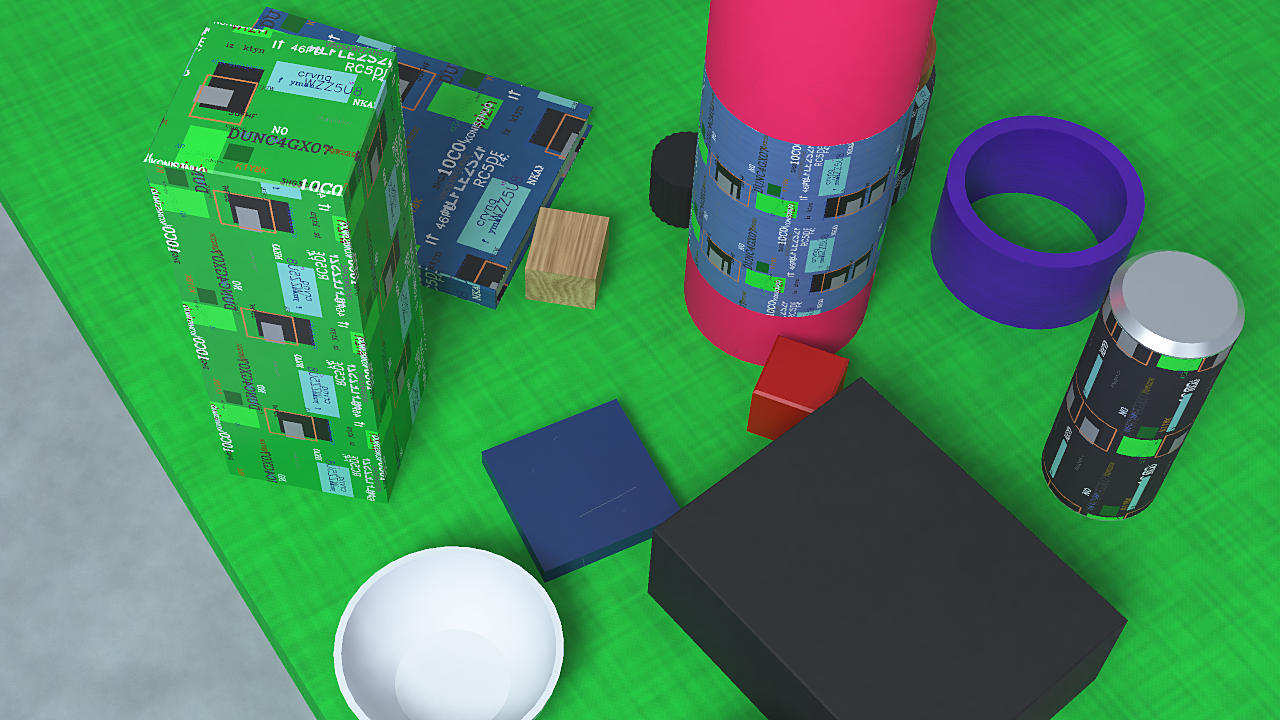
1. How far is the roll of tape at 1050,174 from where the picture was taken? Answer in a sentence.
In camera coordinates, the roll of tape at 1050,174 has a depth of 36.1 inches.
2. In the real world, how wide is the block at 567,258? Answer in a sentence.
In reality, the block at 567,258 is 1.4 inches wide.
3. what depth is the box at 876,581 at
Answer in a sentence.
The box at 876,581 appears at a camera distance of 29.2 inches.
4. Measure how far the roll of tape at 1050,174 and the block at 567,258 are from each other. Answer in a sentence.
Measured point to point, the roll of tape at 1050,174 and the block at 567,258 are 9.6 inches apart.
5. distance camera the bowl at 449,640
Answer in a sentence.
From where the picture was taken, the bowl at 449,640 is about 30.6 inches away.
